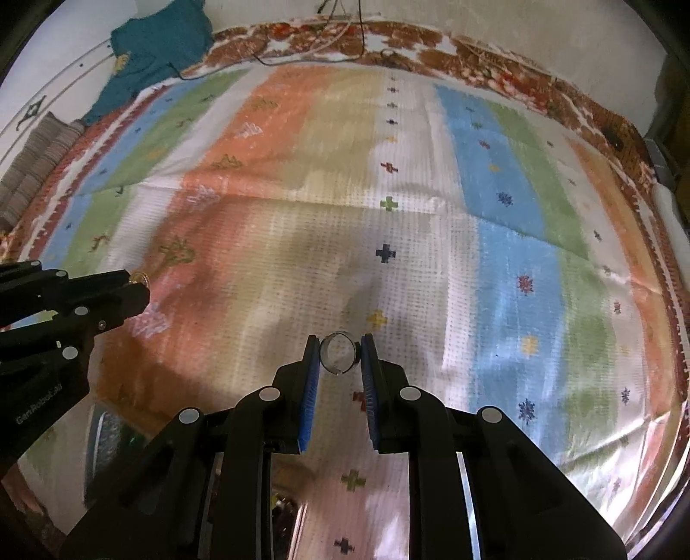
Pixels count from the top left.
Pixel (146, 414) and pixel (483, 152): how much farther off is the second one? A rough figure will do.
roughly 15 cm
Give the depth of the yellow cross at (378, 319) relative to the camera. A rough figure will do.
roughly 19 cm
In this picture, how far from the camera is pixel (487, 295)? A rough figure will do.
roughly 20 cm
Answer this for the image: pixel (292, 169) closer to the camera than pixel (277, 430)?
no
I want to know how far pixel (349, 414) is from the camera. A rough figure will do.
roughly 16 cm
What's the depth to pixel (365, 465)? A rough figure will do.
roughly 14 cm
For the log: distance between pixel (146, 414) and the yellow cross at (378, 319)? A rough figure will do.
roughly 20 cm
